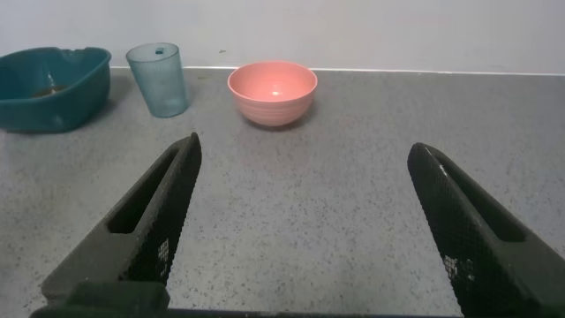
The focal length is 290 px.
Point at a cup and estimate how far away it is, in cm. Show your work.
Location: (165, 95)
Opposite edges: (150, 43), (163, 117)
Span in pixels = sqrt((163 - 150)^2 + (117 - 43)^2) = 75 px
Actual span: about 13.2 cm
Depth = focal length * actual span / span in pixels = 290 * 13.2 / 75 = 51.0 cm
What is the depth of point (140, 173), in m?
0.414
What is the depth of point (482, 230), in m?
0.078
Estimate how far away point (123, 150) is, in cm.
45.4
